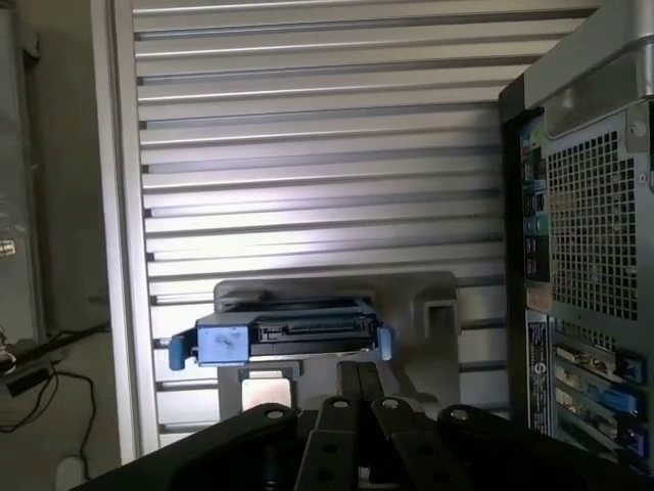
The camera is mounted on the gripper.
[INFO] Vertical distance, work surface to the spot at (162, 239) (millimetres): 0
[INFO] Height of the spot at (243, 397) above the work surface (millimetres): 21
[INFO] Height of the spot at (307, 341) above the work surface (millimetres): 154
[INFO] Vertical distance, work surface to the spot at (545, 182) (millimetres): 53
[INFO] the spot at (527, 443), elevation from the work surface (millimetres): 273
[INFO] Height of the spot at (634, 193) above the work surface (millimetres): 141
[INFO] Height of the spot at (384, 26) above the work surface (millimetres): 0
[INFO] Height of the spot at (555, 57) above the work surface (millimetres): 95
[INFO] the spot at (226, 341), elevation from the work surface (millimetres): 159
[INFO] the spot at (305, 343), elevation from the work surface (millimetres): 154
